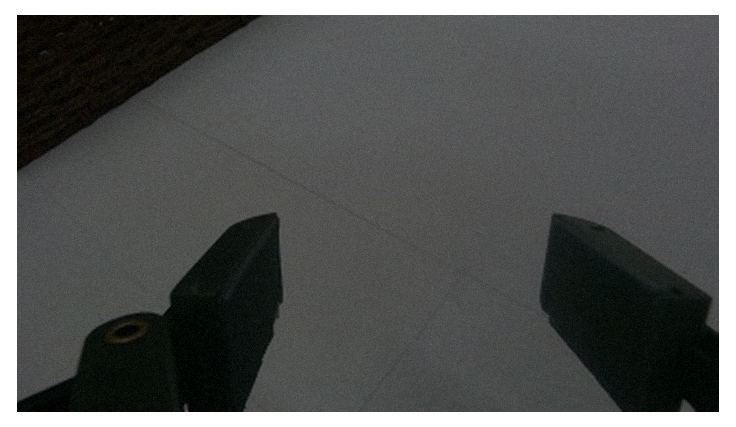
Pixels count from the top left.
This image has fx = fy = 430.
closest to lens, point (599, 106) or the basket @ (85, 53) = point (599, 106)
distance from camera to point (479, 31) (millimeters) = 302
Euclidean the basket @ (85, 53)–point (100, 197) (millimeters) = 113
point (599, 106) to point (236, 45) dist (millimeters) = 278
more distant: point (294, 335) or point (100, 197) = point (100, 197)
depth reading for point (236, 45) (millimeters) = 358
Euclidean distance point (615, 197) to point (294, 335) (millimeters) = 155
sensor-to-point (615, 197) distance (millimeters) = 193
